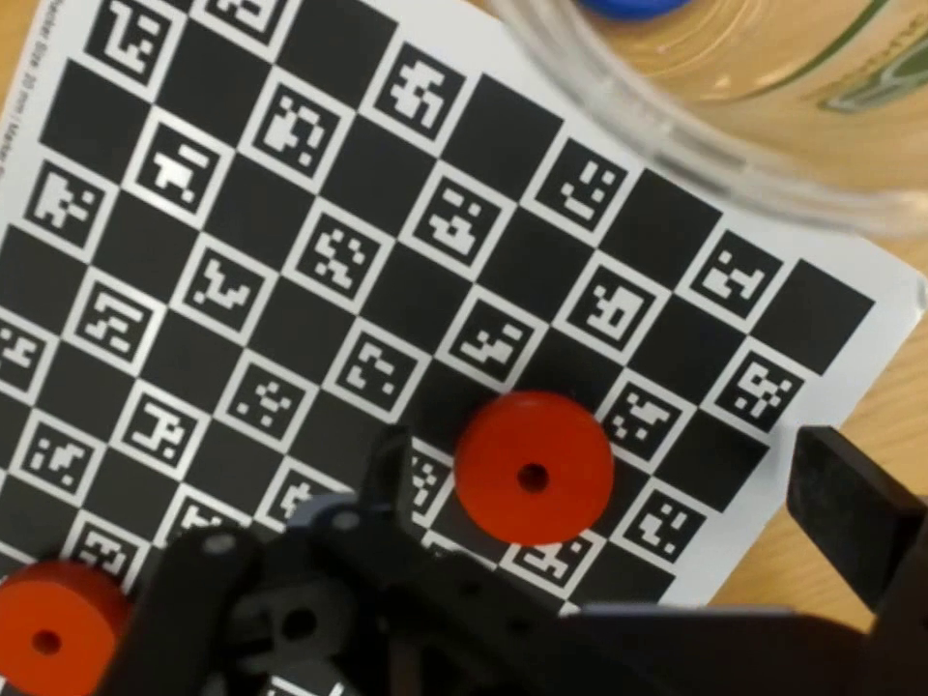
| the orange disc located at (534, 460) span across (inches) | 1.4 |
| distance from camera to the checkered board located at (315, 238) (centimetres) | 16.0 |
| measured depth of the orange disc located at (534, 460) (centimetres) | 16.1 |
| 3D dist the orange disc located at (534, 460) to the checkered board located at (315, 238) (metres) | 0.070 |
